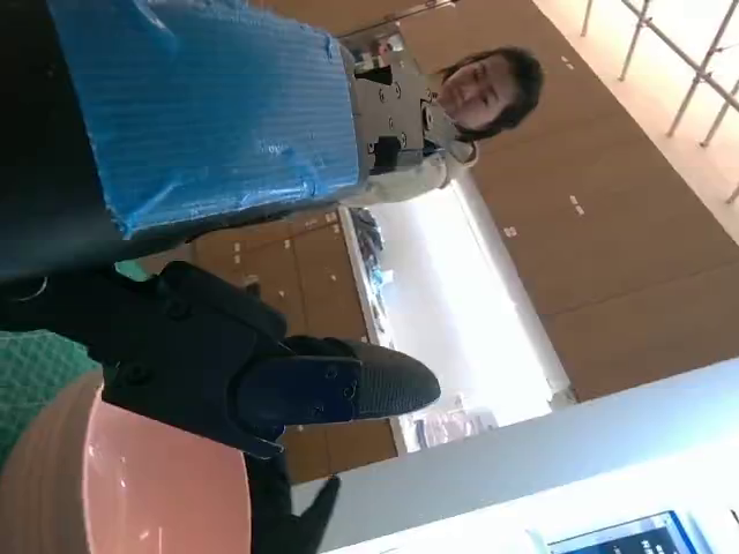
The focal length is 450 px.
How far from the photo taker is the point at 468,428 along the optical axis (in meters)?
1.89

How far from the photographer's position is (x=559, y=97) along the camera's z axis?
2.35 m

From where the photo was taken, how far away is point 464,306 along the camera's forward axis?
2.19 m

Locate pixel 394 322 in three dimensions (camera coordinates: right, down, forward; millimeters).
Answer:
(130, 212, 2255)

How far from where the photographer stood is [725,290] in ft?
5.51

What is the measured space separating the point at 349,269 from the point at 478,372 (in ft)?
2.46

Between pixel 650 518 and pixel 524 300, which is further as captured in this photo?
pixel 524 300

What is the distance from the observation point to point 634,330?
168.7 cm

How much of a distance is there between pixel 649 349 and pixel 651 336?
0.173 ft

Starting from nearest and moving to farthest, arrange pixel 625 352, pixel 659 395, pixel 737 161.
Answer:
pixel 659 395 < pixel 625 352 < pixel 737 161

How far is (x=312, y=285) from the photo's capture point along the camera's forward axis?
2119 mm

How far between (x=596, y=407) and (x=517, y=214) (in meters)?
1.28

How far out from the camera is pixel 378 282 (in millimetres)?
2386

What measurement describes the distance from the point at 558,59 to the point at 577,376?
182.2cm

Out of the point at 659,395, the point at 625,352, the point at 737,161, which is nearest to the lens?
the point at 659,395

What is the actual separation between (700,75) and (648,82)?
0.857 feet

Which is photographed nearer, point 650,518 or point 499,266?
point 650,518

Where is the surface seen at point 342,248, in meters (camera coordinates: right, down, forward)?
(-0.126, -0.152, 2.220)

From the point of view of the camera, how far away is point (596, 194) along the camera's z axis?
2.01 meters

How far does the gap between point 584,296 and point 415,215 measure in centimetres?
107.9

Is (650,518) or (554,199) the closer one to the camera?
(650,518)

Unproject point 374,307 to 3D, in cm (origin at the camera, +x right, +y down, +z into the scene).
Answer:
(3.1, 12.9, 212.0)

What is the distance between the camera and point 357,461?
1682 mm
